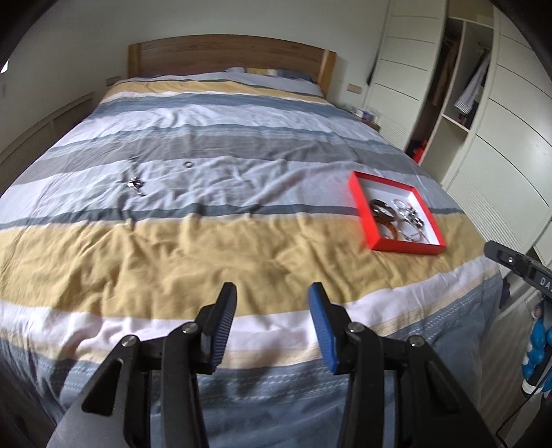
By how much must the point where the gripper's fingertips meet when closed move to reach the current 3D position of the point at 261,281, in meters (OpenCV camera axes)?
(-0.014, 0.026, 0.131)

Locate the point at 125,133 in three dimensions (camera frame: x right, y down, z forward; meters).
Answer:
(-0.508, -0.338, 0.539)

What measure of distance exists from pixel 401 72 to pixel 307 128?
1505 mm

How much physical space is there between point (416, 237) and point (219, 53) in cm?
188.2

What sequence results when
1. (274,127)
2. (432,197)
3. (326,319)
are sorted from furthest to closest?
1. (274,127)
2. (432,197)
3. (326,319)

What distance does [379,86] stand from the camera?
154.5 centimetres

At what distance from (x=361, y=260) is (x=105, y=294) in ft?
1.277

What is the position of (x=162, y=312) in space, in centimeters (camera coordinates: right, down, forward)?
(-13.0, 9.4, 21.1)

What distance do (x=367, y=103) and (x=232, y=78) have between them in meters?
1.441

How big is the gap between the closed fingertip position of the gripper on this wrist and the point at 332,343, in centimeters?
6.5

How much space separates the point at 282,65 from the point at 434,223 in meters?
1.793

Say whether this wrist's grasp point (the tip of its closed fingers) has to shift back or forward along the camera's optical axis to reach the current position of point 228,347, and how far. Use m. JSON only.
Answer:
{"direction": "forward", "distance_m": 0.059}

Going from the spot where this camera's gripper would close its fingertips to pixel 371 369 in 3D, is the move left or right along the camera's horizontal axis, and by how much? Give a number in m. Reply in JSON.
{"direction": "right", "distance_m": 0.032}

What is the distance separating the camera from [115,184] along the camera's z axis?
1.147 feet

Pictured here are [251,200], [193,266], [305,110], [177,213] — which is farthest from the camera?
[305,110]

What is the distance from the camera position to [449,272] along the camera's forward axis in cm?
34.0

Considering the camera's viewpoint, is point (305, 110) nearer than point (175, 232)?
No

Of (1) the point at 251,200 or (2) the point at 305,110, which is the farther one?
(2) the point at 305,110

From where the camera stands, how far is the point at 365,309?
10.03 inches

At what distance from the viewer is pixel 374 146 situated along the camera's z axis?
2.489ft

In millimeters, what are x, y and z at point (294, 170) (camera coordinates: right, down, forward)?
(49, -145, 485)

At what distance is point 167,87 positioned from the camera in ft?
3.435

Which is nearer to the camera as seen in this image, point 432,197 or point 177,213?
point 177,213

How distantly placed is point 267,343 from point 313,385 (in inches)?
2.90

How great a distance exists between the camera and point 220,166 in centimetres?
44.7

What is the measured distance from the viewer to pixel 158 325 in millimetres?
203

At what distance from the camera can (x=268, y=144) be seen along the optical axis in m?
0.573
